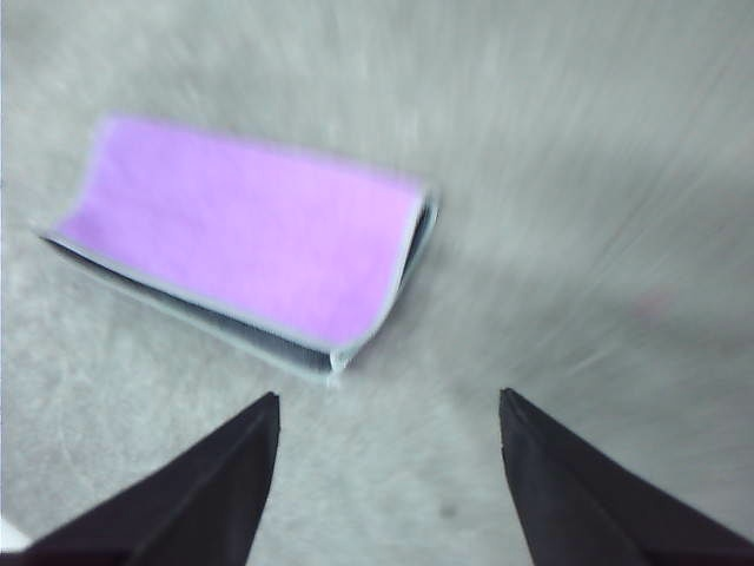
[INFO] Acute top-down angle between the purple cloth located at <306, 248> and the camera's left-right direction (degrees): 22 degrees
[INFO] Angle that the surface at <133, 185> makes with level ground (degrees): 9 degrees
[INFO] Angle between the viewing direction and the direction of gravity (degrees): 26 degrees
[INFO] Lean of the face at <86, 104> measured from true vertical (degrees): 90 degrees
